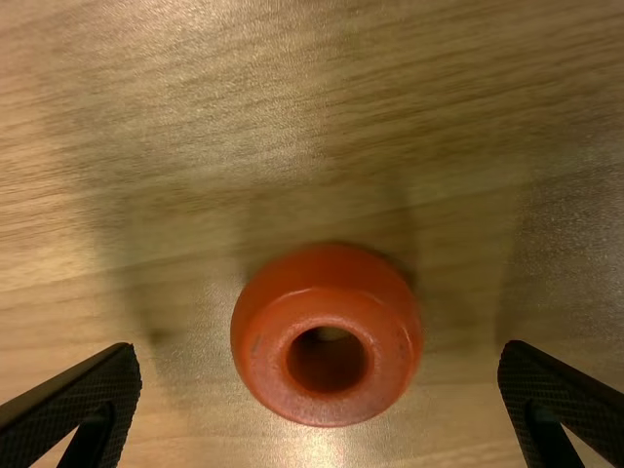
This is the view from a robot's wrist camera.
In camera coordinates, the point at <241, 231> has a depth of 9 cm.
The camera's distance to the point at <98, 286> comes out to 10 cm.
The estimated depth of the point at <538, 399> from the camera is 7 cm.
The scene depth at the point at <346, 167> is 8 cm.
Of the point at <533, 177> and the point at <218, 406>, the one with the larger depth is the point at <218, 406>.
